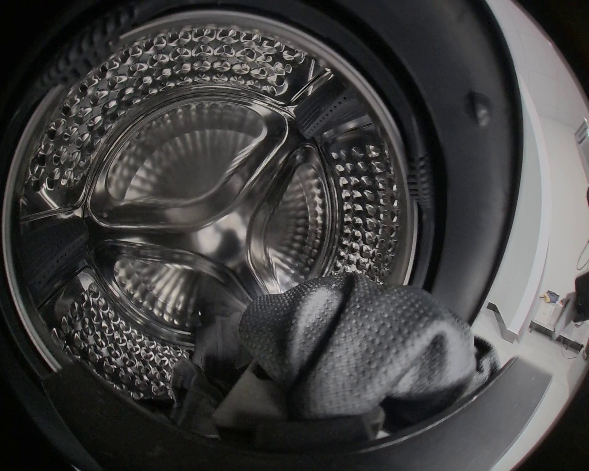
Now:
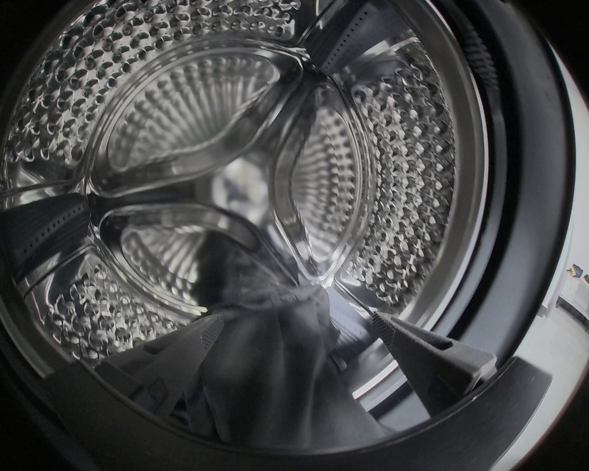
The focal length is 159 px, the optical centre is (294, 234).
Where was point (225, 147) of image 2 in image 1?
[213, 202]
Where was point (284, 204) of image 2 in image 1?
[257, 249]
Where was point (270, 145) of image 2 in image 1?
[251, 201]
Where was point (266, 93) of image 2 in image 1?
[253, 151]
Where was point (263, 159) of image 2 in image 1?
[243, 215]
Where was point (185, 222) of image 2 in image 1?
[173, 259]
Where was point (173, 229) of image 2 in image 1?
[162, 263]
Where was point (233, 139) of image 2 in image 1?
[219, 195]
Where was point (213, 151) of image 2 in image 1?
[201, 204]
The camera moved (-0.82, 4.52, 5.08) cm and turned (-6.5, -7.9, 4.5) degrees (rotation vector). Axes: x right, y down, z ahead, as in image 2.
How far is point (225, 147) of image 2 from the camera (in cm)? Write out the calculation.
Match in image 1: (213, 202)
Lens distortion: too large to triangulate
Estimated depth: about 17.6 cm
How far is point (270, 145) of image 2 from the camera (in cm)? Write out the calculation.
Match in image 1: (251, 201)
Lens distortion: too large to triangulate
Estimated depth: about 19.4 cm
